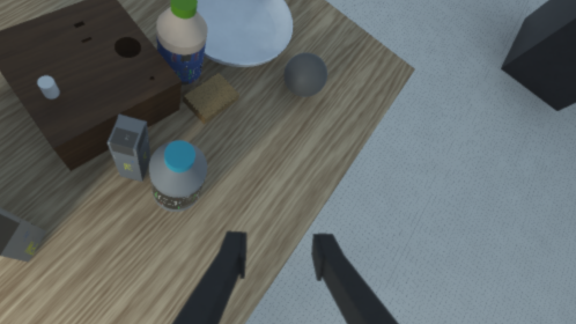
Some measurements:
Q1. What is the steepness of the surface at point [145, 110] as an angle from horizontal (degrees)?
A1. 90

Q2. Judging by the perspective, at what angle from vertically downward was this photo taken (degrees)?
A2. 27

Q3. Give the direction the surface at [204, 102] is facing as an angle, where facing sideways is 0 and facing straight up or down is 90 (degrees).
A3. 90

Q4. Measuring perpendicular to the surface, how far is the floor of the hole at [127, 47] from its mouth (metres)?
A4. 0.033

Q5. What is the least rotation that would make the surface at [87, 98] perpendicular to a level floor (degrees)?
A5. 90

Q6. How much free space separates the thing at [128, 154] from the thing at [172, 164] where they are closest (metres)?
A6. 0.013

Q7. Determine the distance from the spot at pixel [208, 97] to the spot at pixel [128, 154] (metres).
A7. 0.168

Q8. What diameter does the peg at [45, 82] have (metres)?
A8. 0.016

